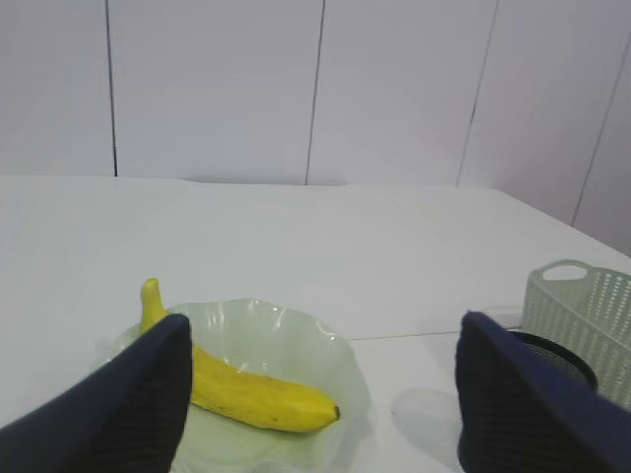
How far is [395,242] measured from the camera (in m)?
0.84

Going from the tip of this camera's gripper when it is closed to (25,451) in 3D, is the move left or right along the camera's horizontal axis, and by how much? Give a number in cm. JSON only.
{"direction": "left", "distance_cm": 4.1}

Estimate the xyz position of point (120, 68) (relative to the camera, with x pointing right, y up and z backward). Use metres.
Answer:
(-0.363, 0.283, -0.911)

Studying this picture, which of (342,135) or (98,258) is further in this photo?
(342,135)

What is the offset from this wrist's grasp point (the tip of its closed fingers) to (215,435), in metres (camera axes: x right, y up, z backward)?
(-0.085, -0.146, -0.284)

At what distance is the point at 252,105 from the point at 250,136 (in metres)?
0.06

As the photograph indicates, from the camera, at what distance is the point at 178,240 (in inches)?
29.52

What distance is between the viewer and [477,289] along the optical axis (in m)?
0.71

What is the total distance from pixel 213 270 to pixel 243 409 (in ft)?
0.96

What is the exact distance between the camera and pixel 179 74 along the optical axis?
3.091ft

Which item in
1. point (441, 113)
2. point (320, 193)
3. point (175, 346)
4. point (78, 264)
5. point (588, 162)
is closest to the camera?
point (175, 346)

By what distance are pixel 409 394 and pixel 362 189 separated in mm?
687

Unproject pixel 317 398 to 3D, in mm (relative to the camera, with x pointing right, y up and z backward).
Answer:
(2, -146, -398)

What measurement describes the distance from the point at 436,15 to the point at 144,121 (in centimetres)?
64.5

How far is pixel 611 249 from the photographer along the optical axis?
93.3 cm

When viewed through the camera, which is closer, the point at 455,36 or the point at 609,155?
the point at 455,36

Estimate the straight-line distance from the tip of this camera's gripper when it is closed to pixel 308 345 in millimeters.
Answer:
365

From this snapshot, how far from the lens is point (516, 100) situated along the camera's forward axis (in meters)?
1.17

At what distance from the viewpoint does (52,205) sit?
0.83 m

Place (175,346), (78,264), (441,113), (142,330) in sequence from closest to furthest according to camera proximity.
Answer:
(175,346)
(142,330)
(78,264)
(441,113)

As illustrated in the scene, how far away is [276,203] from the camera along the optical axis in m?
0.97

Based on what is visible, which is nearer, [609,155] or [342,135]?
[342,135]

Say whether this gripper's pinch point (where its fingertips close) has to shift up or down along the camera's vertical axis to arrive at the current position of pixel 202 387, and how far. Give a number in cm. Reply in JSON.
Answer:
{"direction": "down", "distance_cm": 11.3}

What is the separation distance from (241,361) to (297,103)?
0.67 m

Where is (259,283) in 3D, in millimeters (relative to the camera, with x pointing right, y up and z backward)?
(-76, -85, -654)

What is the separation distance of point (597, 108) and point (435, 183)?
1.533 ft

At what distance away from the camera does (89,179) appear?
963 mm
